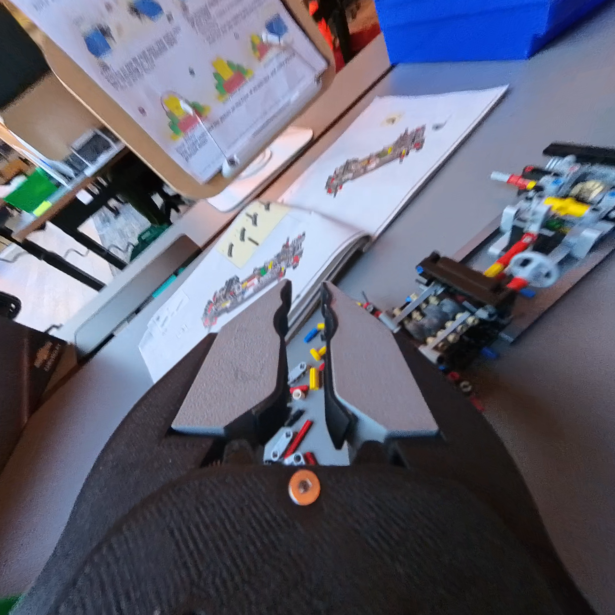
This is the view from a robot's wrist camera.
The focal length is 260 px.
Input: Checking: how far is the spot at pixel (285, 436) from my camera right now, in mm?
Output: 192 millimetres from the camera.
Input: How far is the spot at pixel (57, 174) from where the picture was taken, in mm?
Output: The spot at pixel (57, 174) sits about 1261 millimetres away.
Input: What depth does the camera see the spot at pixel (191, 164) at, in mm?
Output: Maybe 346 millimetres.
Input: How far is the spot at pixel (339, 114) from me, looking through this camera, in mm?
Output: Somewhere near 474 millimetres.
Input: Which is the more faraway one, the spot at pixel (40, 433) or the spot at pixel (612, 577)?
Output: The spot at pixel (40, 433) is more distant.
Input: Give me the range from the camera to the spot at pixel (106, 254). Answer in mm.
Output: Around 1600 millimetres.
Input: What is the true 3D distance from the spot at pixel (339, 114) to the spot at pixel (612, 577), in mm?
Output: My estimate is 597 millimetres.
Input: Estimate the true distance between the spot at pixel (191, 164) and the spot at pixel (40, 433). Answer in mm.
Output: Estimated: 403 millimetres.
